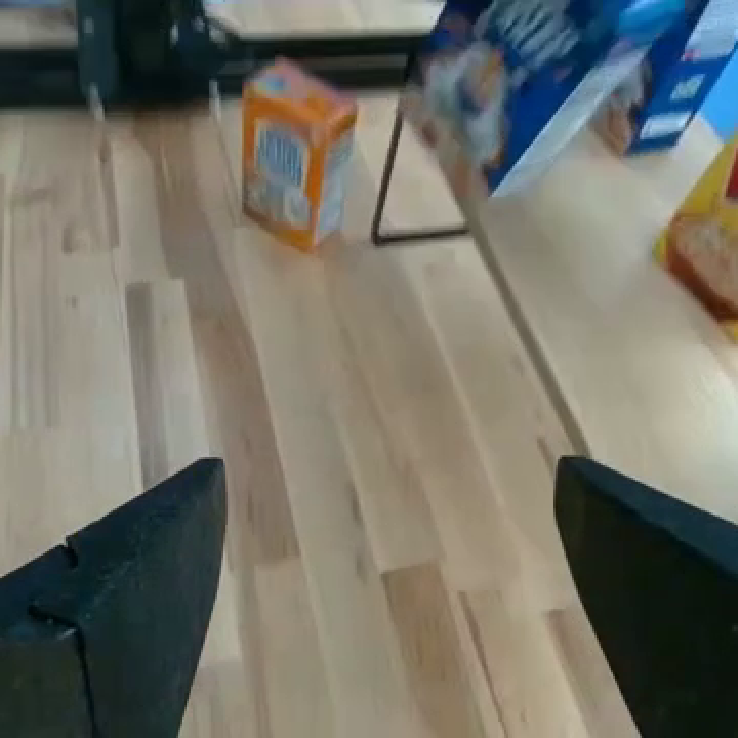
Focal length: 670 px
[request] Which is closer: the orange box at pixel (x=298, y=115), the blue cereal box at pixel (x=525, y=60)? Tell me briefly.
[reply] The blue cereal box is closer.
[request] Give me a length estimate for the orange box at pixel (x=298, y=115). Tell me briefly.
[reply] Estimated 13.0 cm.
